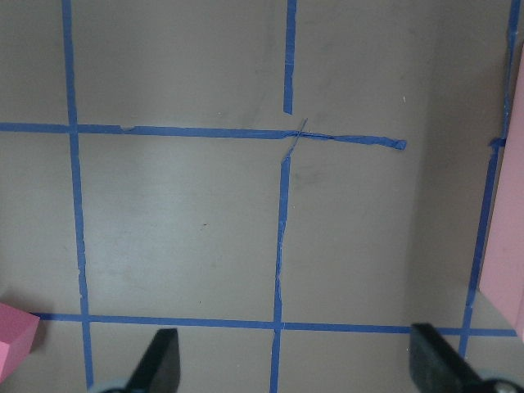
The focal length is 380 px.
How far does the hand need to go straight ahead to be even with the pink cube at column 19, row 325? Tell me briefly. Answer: Something like 27 cm.
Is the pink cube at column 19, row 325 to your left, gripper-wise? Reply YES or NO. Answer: YES
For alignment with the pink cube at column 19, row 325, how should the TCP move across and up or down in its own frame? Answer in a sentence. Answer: You'd move 30 cm to the left and 12 cm down.
